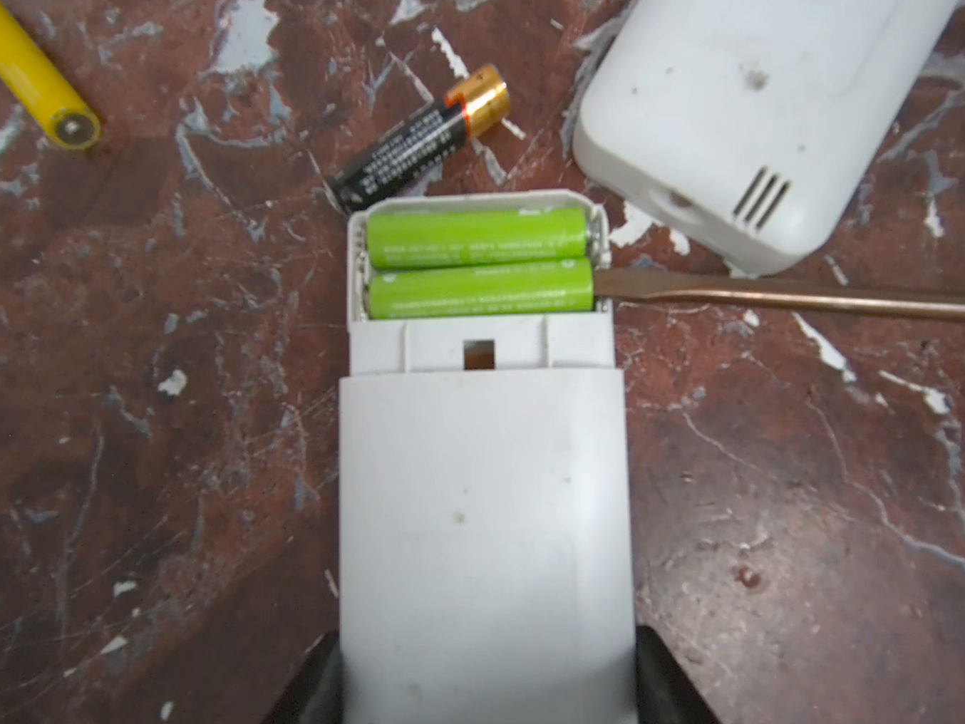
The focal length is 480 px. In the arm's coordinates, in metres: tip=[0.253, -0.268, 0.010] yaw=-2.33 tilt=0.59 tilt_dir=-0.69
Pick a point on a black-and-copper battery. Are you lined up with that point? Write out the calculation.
Black-and-copper battery: at (422, 140)
Where the gripper would land: (492, 663)
Error right in the picture ~ -0.014 m
Error up in the picture ~ 0.098 m
Picture right, in the arm's axes = (cos(yaw), sin(yaw)) = (cos(-2.33), sin(-2.33)) = (-0.688, -0.725)
Picture up, in the arm's axes = (-sin(yaw), cos(yaw)) = (0.725, -0.688)
Move = error right * picture right + error up * picture up = -0.014 * (-0.688, -0.725) + 0.098 * (0.725, -0.688) = (0.081, -0.057) m
Target = tip + move = (0.253, -0.268) + (0.081, -0.057) = (0.334, -0.325) m
Distance to move = sqrt(0.081**2 + (-0.057)**2) = 0.099 m
Lined up (within 0.02 m)? 0.099 >= 0.02, so no
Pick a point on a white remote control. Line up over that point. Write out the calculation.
White remote control: at (484, 524)
Where the gripper would land: (492, 663)
Error right in the picture ~ -0.001 m
Error up in the picture ~ 0.027 m
Picture right, in the arm's axes = (cos(yaw), sin(yaw)) = (cos(-2.33), sin(-2.33)) = (-0.688, -0.725)
Picture up, in the arm's axes = (-sin(yaw), cos(yaw)) = (0.725, -0.688)
Move = error right * picture right + error up * picture up = -0.001 * (-0.688, -0.725) + 0.027 * (0.725, -0.688) = (0.020, -0.018) m
Target = tip + move = (0.253, -0.268) + (0.020, -0.018) = (0.273, -0.286) m
Distance to move = sqrt(0.020**2 + (-0.018)**2) = 0.027 m
Already lined up (within 0.02 m)? 0.027 >= 0.02, so no
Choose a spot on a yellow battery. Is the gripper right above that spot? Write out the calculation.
Yellow battery: at (19, 59)
Where the gripper would land: (492, 663)
Error right in the picture ~ -0.105 m
Error up in the picture ~ 0.121 m
Picture right, in the arm's axes = (cos(yaw), sin(yaw)) = (cos(-2.33), sin(-2.33)) = (-0.688, -0.725)
Picture up, in the arm's axes = (-sin(yaw), cos(yaw)) = (0.725, -0.688)
Move = error right * picture right + error up * picture up = -0.105 * (-0.688, -0.725) + 0.121 * (0.725, -0.688) = (0.160, -0.007) m
Target = tip + move = (0.253, -0.268) + (0.160, -0.007) = (0.413, -0.275) m
Distance to move = sqrt(0.160**2 + (-0.007)**2) = 0.160 m
Lined up (within 0.02 m)? 0.160 >= 0.02, so no
